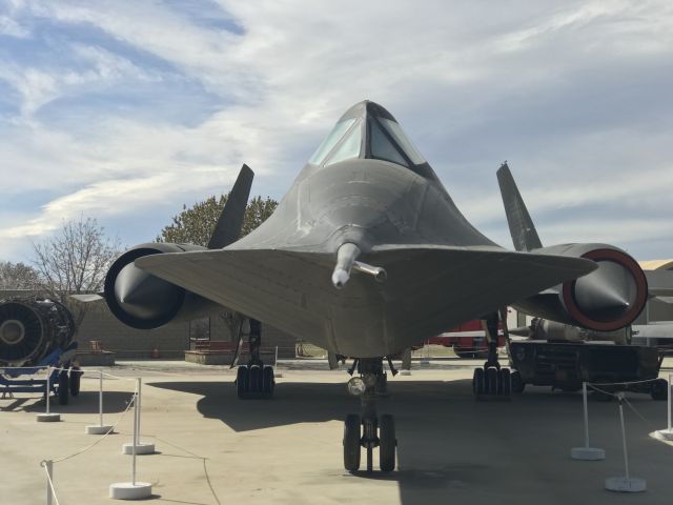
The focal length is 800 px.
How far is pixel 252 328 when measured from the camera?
15055 millimetres

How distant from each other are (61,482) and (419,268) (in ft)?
13.4

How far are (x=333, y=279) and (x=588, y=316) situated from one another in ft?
23.0

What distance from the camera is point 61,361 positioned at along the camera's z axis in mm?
14711

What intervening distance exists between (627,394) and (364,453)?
32.4ft

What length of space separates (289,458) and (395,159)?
3.47m

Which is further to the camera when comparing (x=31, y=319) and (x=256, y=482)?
(x=31, y=319)

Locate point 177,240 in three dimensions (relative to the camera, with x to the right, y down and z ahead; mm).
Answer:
(-7347, -558, 37000)

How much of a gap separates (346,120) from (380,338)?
163 inches

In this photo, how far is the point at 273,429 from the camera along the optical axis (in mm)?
10961

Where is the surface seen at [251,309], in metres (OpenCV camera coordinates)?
(-0.70, 0.48, 6.68)

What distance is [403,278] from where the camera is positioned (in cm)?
554

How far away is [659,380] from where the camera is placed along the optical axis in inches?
623

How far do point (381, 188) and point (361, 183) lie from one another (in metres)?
0.21

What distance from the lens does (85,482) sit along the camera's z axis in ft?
24.2

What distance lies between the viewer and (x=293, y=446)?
31.4ft

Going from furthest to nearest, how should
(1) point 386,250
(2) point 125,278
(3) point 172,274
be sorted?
(2) point 125,278
(3) point 172,274
(1) point 386,250

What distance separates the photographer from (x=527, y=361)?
53.9ft

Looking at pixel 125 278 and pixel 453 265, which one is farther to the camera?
pixel 125 278

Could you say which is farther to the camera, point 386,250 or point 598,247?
point 598,247

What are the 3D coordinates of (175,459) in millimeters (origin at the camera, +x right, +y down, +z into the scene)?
(-1740, 2227, 8648)

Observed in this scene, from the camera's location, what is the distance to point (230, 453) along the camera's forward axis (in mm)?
9039

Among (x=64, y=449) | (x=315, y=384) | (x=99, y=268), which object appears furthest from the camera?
(x=99, y=268)
